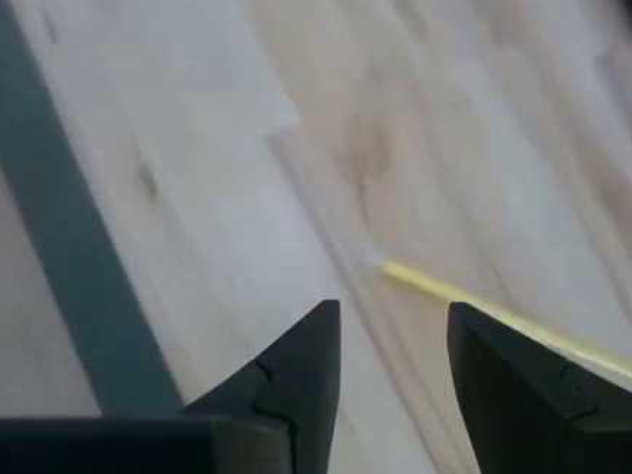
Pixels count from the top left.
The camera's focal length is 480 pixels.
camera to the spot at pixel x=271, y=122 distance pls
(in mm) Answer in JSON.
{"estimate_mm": 217}

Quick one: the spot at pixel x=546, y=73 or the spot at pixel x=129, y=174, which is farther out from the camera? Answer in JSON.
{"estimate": "spot at pixel x=546, y=73"}

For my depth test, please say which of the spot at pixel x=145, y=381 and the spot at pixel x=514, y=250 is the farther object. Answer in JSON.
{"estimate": "spot at pixel x=514, y=250"}

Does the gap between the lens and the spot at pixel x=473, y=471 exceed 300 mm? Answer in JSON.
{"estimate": false}

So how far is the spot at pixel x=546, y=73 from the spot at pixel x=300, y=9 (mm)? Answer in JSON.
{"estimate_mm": 141}

